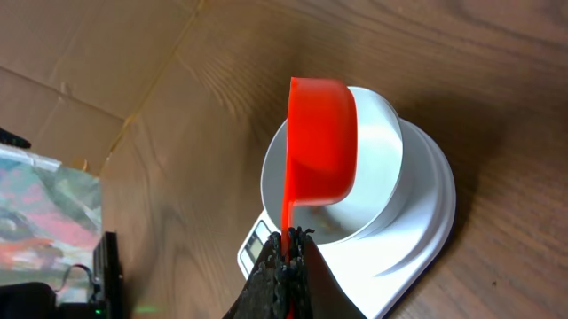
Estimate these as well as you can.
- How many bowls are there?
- one
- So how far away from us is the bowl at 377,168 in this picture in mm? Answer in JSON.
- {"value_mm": 223}
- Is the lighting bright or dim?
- fairly dim
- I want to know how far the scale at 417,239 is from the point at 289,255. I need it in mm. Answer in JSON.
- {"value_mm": 142}
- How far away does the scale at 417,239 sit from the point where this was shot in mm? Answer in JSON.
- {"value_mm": 192}
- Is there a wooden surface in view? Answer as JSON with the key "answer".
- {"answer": "yes"}
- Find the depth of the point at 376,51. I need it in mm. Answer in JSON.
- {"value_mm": 324}
